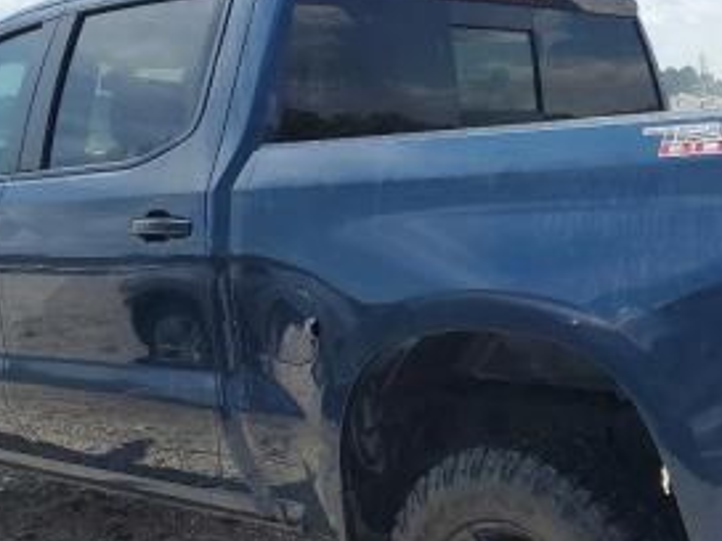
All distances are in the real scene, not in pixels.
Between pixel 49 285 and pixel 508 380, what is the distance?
5.34 ft

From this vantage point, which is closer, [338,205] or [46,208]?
[338,205]

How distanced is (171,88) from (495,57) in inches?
39.4

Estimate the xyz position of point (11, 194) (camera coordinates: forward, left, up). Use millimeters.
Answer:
(4432, 1083, 233)

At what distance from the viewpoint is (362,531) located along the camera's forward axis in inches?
135

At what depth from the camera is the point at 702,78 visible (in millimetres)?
5626

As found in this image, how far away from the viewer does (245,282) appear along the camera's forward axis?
11.6 ft

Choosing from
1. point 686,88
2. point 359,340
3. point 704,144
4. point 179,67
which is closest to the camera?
point 704,144

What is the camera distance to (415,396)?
341 cm

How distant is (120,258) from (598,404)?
1.51 metres

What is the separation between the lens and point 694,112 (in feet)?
8.73

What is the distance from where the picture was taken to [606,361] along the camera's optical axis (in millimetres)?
2706

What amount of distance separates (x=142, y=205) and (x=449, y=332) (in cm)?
115

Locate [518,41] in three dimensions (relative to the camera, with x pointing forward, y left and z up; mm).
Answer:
(4337, -511, 741)

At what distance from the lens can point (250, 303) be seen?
11.6ft

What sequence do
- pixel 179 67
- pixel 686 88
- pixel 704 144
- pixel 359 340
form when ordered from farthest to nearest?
pixel 686 88
pixel 179 67
pixel 359 340
pixel 704 144

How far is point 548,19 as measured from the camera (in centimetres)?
444

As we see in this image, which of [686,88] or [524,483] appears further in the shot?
[686,88]

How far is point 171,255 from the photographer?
12.3ft

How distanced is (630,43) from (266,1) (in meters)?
1.65

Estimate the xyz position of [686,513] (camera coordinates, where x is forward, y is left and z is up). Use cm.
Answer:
(264, -66, -49)

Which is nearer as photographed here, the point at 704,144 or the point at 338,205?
the point at 704,144

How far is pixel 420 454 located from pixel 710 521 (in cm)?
104
